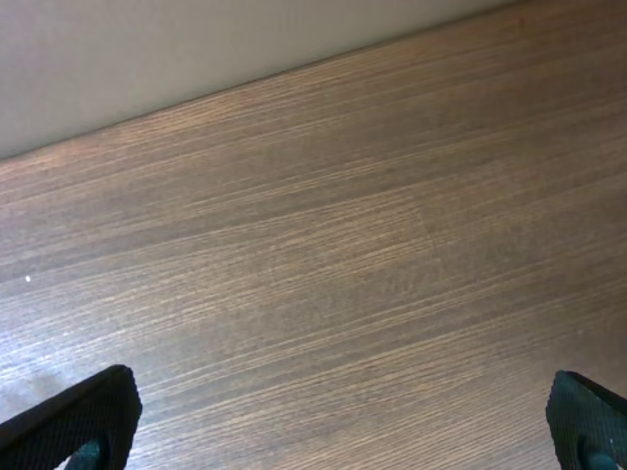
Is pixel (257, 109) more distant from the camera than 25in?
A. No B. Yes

A.

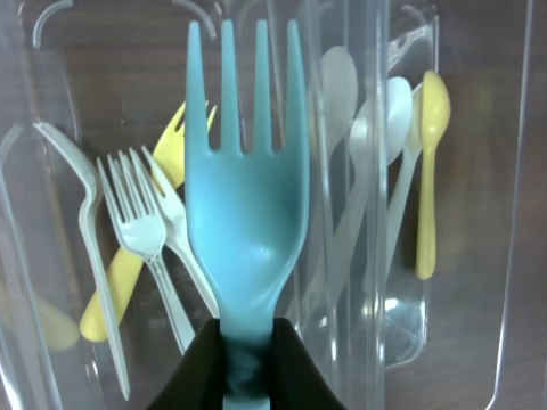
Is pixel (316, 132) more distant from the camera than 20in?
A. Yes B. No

B.

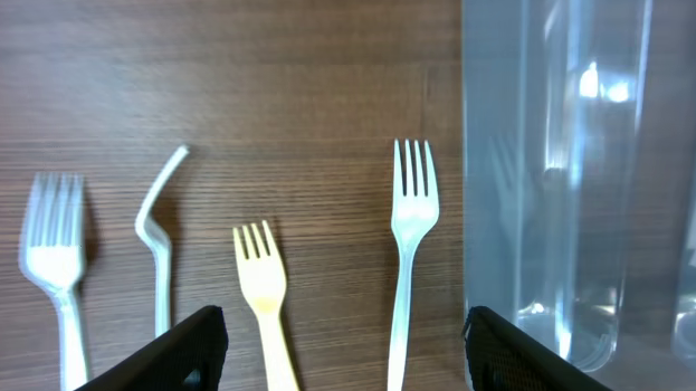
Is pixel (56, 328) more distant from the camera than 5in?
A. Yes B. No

A.

